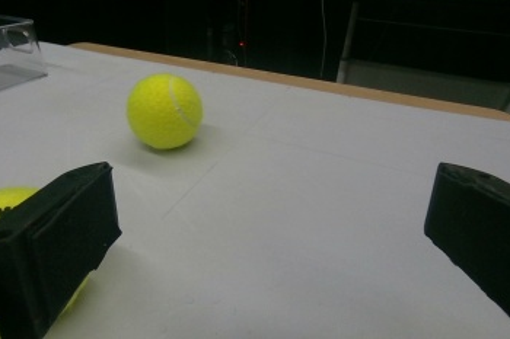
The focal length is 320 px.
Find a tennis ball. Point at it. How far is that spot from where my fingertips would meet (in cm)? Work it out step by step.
Where the fingertips would meet: at (269, 188), depth ≈ 11.2 cm
Tennis ball: at (163, 102), depth ≈ 24.9 cm
Ahead = object depth − fingertip depth = 24.9 − 11.2 = 13.7 cm
Right of the fingertips ≈ -7.2 cm
Down from the fingertips ≈ -5.8 cm
Distance = √(ahead² + right² + down²) = √(13.7² + (-7.2)² + (-5.8)²) = 16.5 cm
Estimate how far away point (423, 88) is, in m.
1.39
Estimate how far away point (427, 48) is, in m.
1.33
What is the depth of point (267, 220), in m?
0.22
